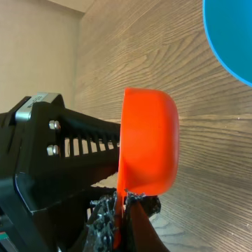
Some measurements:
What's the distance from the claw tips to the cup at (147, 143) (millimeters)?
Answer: Around 29 millimeters.
